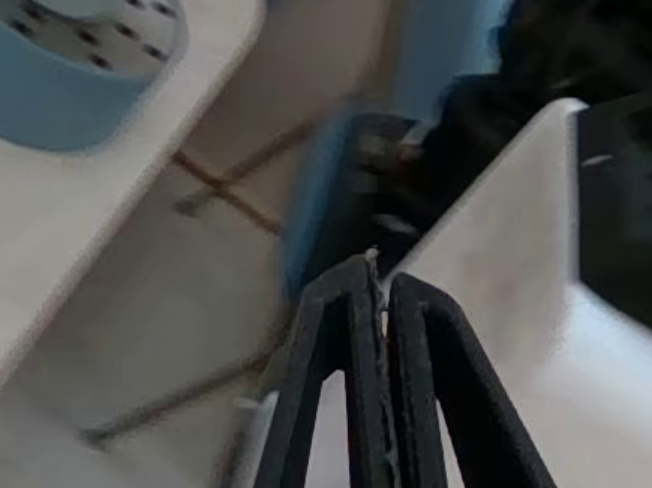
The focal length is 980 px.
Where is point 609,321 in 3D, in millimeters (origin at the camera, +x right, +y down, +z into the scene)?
(74, 21, 260)

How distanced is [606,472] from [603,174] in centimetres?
9.0

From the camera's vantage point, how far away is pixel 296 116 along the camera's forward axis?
1614 mm

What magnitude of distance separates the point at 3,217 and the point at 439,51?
62.4cm

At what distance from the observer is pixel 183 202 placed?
5.438 ft

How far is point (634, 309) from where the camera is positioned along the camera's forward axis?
263 millimetres

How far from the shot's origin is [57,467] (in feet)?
3.852

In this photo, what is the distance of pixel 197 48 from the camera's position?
557 mm

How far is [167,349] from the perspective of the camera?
55.87 inches

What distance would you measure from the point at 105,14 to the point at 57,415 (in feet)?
2.929

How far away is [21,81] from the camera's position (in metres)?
0.398

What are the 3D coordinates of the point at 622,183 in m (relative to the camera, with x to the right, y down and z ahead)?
(0.085, -0.017, 0.286)

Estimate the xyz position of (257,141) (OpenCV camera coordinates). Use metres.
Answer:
(-0.118, -0.169, 1.660)

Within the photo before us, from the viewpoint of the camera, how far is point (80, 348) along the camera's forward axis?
1.313 m

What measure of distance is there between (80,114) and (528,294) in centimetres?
22.2

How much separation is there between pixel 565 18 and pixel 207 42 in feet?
0.662

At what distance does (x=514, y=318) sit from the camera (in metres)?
0.283

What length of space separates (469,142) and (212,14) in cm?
17.8
